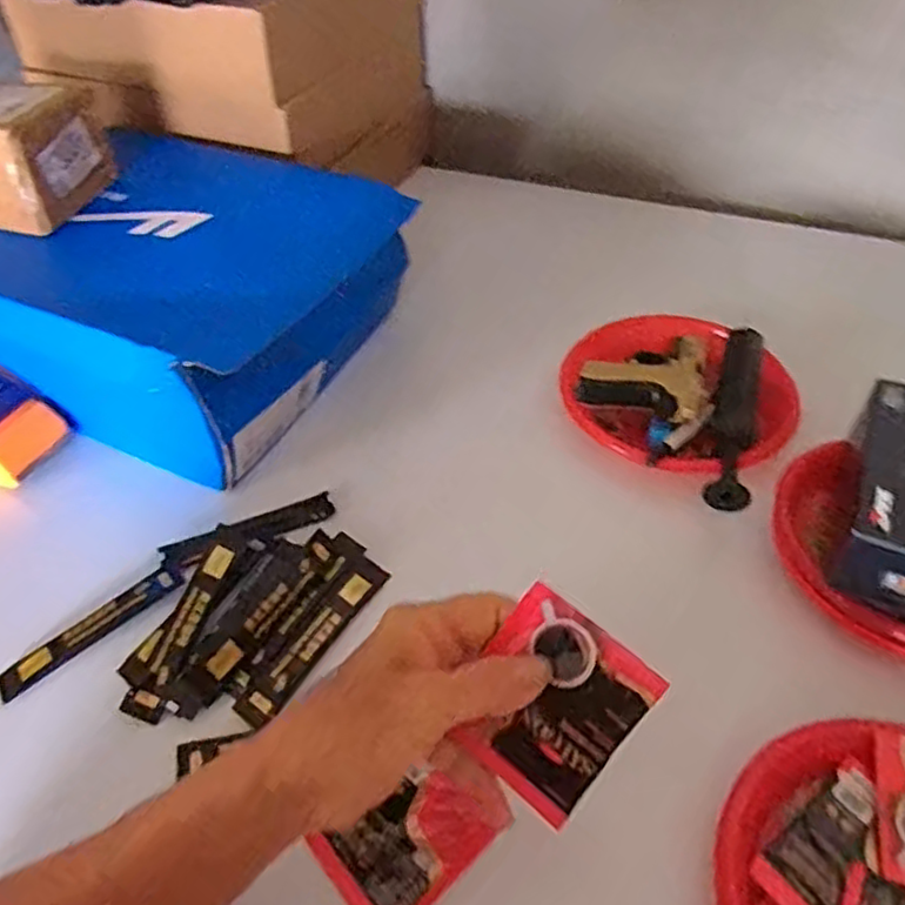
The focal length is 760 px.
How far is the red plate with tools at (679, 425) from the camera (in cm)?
56.0
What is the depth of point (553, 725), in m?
0.315
